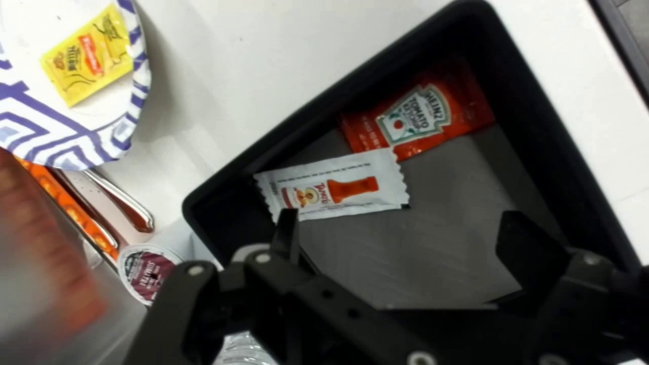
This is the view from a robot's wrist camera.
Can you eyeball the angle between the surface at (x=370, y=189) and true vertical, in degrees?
84°
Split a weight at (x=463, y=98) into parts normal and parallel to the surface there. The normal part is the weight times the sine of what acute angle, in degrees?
84°
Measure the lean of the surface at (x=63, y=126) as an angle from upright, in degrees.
25°
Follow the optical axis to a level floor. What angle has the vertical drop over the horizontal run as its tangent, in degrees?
65°
